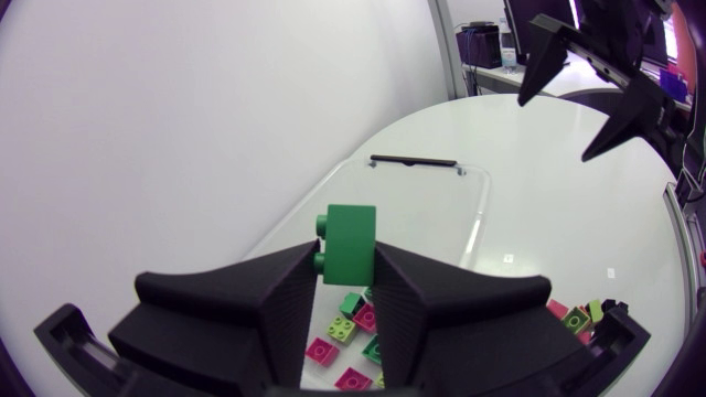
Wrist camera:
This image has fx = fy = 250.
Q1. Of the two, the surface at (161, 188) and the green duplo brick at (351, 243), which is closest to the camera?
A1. green duplo brick at (351, 243)

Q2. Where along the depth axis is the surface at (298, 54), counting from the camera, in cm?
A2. 55.5

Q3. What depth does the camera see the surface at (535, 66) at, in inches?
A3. 5.6

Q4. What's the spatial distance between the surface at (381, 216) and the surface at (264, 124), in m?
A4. 0.330

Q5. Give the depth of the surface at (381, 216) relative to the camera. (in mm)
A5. 341

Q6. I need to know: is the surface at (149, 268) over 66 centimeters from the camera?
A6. no

